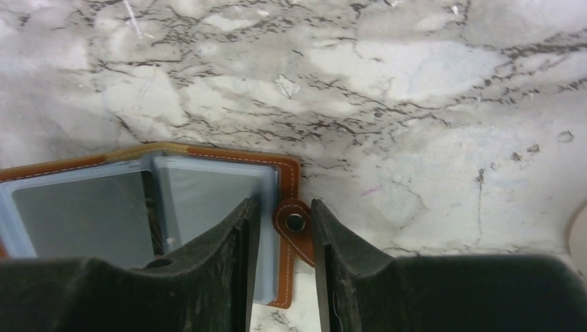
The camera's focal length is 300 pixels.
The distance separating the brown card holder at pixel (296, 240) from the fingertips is 24 millimetres.
